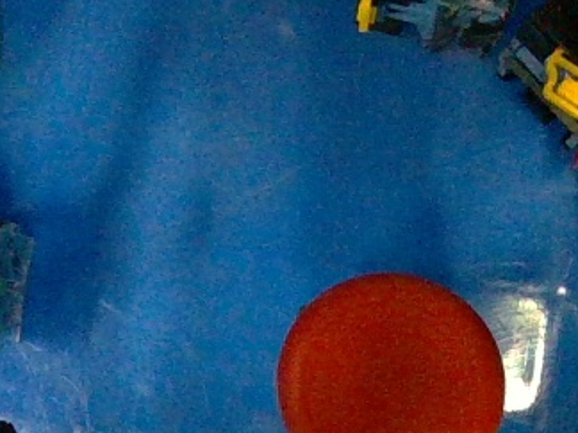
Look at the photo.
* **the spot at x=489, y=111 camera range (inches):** 8
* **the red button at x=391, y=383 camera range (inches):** 5
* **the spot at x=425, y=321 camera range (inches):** 5
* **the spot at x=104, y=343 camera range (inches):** 8
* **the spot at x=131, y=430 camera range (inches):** 8
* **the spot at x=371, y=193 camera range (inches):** 8
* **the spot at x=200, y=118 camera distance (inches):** 8
